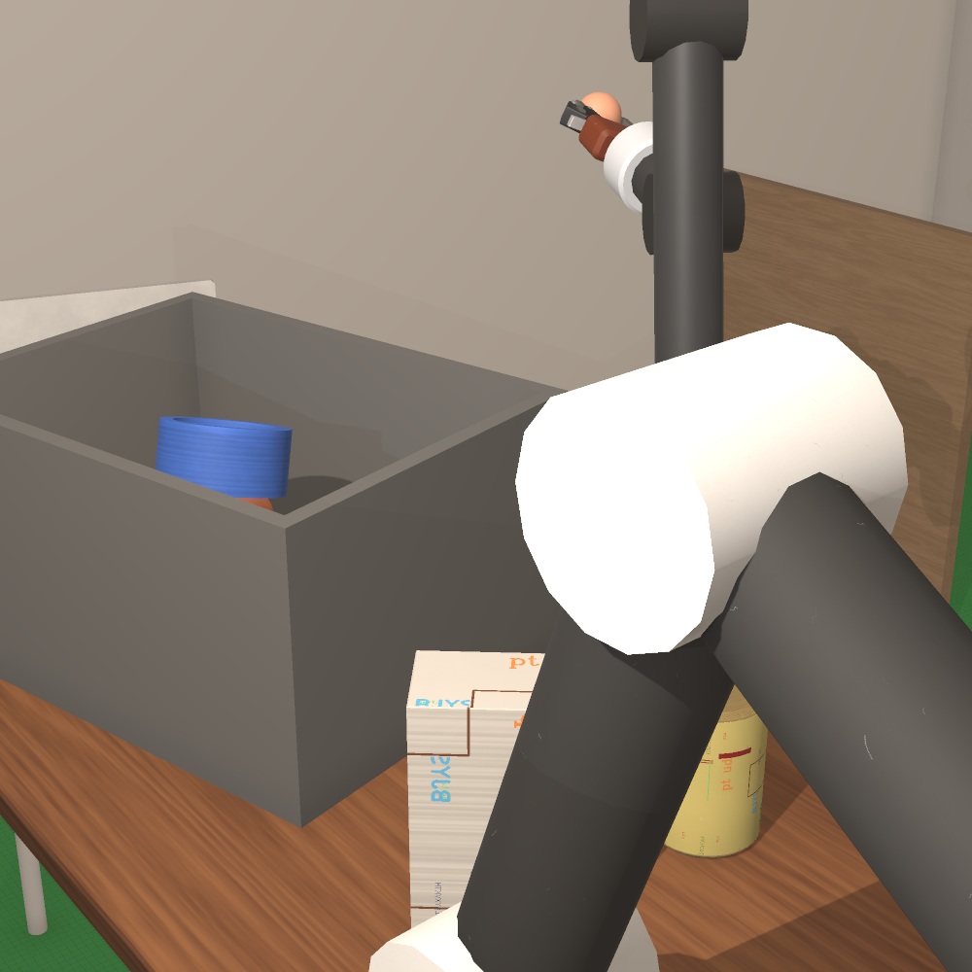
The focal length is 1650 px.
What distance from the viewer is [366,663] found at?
1.110 meters

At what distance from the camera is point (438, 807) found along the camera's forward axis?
936 mm

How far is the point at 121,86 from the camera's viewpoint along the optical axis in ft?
11.906

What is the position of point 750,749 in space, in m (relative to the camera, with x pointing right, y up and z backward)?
(0.166, -0.166, -1.038)

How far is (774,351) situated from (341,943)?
1.832ft

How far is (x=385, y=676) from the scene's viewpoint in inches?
44.50

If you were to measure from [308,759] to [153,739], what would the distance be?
0.147m

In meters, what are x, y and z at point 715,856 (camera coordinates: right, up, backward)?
(0.148, -0.238, -1.062)

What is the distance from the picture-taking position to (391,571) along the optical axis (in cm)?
110.5

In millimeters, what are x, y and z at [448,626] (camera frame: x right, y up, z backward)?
(-27, -100, -1177)

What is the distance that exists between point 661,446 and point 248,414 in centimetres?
94.7

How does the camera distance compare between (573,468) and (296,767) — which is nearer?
(573,468)

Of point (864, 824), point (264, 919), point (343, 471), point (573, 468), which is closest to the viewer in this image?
point (864, 824)

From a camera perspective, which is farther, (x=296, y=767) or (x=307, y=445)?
(x=307, y=445)

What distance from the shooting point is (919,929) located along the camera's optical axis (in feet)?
1.643

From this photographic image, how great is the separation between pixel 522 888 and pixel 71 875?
476 millimetres

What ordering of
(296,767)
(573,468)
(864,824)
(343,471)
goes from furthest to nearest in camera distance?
(343,471), (296,767), (573,468), (864,824)

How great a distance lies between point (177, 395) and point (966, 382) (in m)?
1.924

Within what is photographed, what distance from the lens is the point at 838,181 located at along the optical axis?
4.354 meters

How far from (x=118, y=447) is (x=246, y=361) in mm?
131

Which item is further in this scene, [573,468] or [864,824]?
[573,468]

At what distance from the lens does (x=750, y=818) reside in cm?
106.3

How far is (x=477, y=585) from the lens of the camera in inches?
47.01
